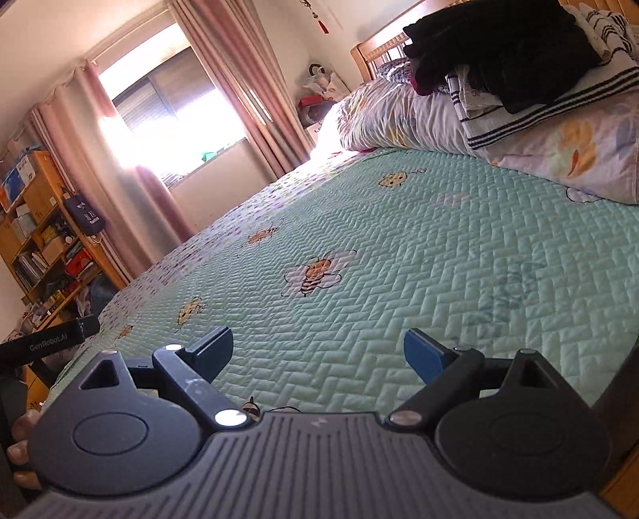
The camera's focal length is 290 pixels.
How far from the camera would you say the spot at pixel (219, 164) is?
241.6 centimeters.
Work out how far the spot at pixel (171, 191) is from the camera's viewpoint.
234.3 centimeters.
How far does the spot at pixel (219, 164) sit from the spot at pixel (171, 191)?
48.9 centimeters.
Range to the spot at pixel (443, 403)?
6.1 centimeters.
